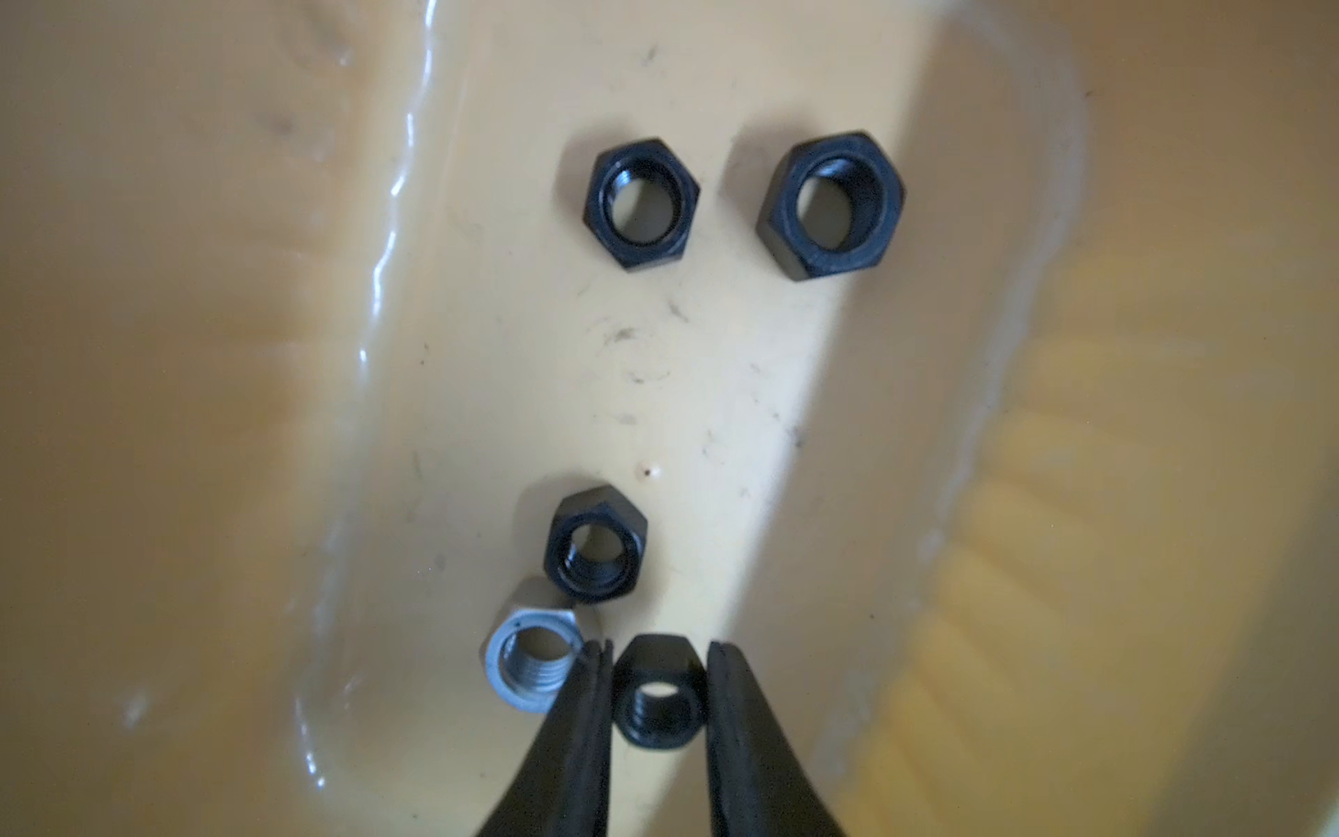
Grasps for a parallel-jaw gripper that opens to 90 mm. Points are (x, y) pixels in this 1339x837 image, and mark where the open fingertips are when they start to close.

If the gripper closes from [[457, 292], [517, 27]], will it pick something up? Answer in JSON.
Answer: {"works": false, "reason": "misses"}

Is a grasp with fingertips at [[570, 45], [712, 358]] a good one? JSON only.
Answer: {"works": true}

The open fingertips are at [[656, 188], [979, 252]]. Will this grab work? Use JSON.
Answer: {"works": false, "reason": "blocked"}

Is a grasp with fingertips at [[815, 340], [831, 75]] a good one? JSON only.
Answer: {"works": true}

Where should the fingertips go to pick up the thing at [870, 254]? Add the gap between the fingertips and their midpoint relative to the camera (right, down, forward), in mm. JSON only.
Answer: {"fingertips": [[770, 93], [871, 327]], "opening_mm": 48, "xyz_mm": [33, -36, 96]}

